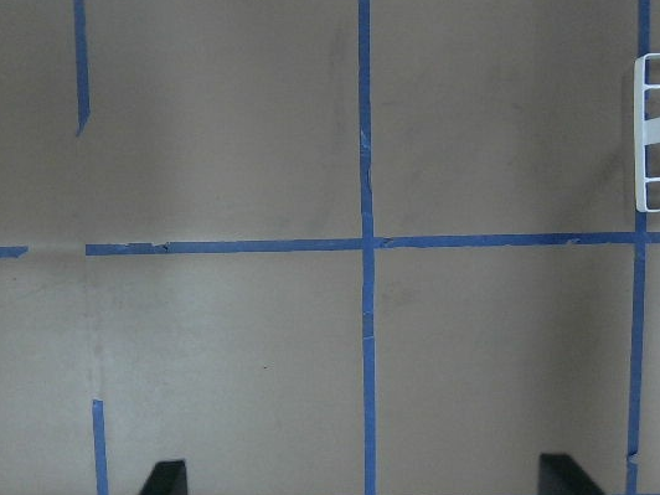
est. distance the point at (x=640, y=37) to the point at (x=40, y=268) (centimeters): 55.8
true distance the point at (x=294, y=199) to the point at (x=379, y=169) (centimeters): 7.8
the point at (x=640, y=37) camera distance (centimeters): 49.8
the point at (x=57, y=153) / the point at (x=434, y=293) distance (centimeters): 35.3
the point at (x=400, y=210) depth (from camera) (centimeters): 50.7
